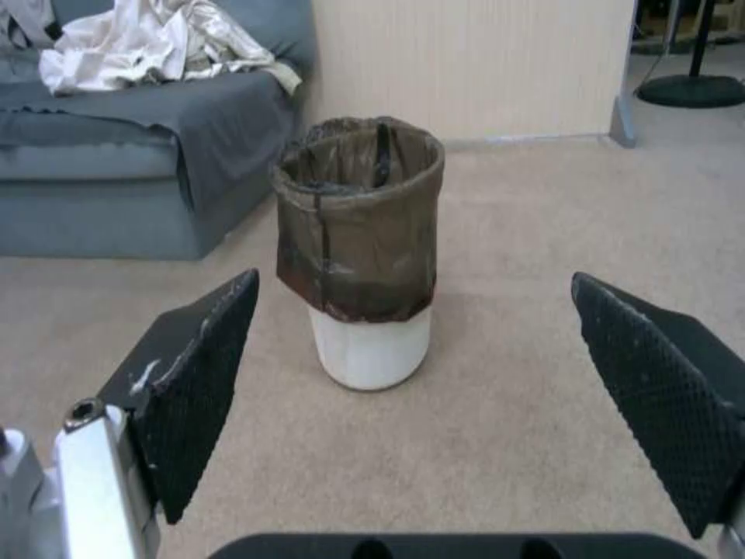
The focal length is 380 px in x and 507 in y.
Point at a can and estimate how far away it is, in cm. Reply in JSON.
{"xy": [359, 250], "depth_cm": 47.1}
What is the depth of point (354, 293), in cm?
49.4
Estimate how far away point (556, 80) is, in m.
1.37
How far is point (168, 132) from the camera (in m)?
0.80
